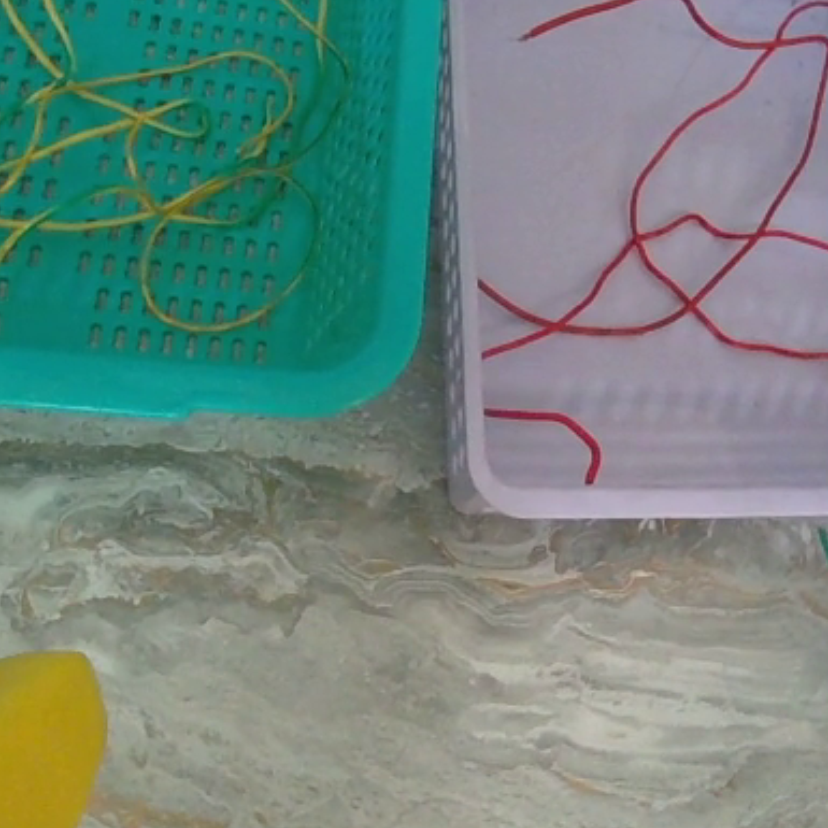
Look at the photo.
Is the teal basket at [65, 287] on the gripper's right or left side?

left

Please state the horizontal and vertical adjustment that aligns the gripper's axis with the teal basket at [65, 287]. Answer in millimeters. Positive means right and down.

-179, 36

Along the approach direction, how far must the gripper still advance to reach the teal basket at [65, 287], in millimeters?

244

